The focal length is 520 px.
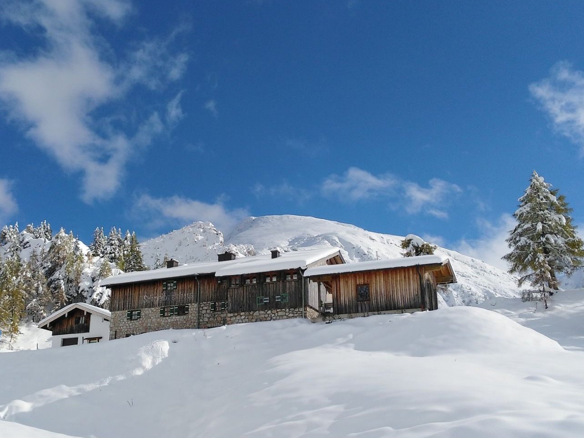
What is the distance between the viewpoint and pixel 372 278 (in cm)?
3160

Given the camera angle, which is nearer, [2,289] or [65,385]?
[65,385]

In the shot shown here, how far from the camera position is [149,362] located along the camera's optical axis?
26391 mm

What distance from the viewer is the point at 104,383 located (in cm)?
2477

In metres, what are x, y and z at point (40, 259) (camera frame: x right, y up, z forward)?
(-37.13, -5.99, 73.60)

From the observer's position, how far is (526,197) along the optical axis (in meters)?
43.8

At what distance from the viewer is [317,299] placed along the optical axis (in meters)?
35.1

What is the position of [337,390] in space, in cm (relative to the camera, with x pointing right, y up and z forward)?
(128, -488, 1488)

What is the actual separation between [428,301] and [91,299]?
155 feet

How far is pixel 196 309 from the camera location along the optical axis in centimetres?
3549

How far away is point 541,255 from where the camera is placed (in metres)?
39.9

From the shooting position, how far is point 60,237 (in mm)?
73749

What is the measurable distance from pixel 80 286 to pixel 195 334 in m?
44.0

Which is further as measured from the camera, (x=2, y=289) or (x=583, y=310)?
(x=2, y=289)

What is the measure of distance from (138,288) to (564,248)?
32.7 m

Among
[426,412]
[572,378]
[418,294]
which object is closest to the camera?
[426,412]

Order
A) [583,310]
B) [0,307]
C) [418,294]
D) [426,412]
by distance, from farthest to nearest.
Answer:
[0,307] → [583,310] → [418,294] → [426,412]

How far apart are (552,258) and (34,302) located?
5858cm

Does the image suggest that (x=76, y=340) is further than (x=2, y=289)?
No

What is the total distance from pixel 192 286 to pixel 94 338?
12.3m

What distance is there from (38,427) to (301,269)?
1726 cm

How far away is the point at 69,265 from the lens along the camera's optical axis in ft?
229

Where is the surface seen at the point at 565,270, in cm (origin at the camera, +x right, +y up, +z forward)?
(2125, -403, 4258)
